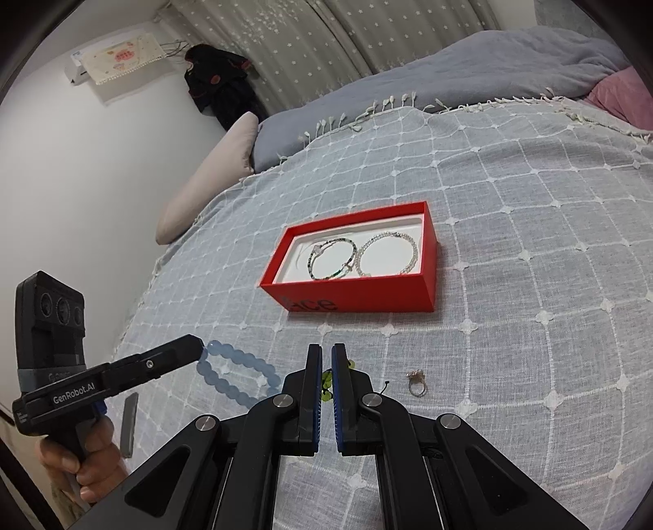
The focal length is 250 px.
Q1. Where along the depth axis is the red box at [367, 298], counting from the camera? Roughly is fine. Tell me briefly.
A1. Roughly 0.23 metres.

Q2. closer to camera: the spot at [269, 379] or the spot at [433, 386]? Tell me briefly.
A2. The spot at [433, 386], it seems.

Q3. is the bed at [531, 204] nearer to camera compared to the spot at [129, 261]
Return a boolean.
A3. true

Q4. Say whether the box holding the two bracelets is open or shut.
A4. The box is open, with the bracelets visible inside.

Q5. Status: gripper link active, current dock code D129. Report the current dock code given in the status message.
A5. The current dock code is D129.

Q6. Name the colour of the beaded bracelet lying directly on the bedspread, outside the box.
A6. Greyish blue

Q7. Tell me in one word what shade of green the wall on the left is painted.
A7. White

